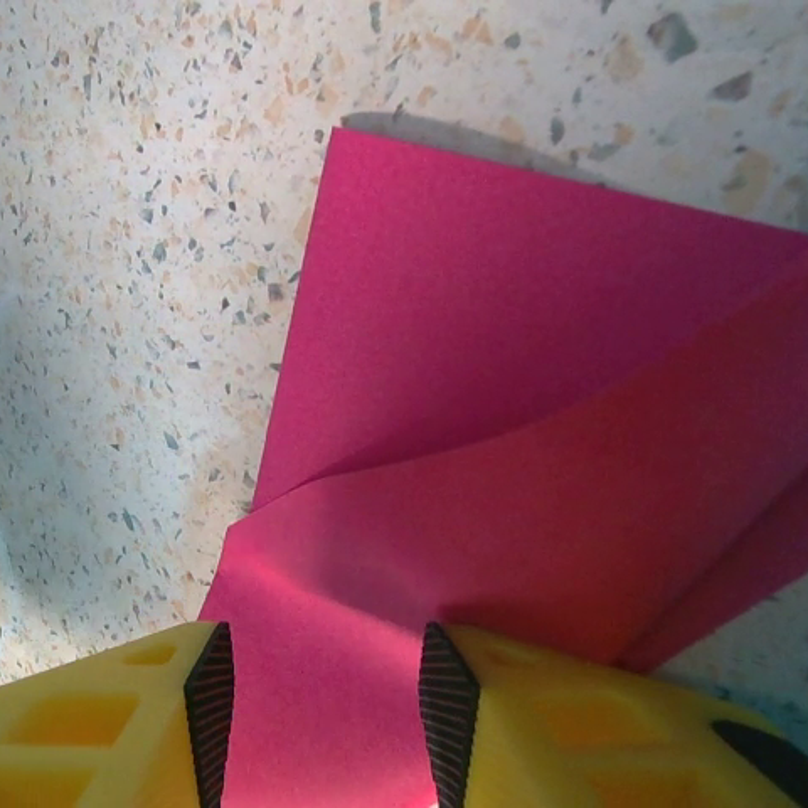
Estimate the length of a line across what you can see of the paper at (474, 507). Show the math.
Actual size: about 6.6 cm
Endpoints: (263, 463), (743, 564)
Size in pixels = sqrt((743 - 263)^2 + (564 - 463)^2) = 491 px
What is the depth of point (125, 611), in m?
0.150
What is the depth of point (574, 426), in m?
0.071
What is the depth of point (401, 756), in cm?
9.6
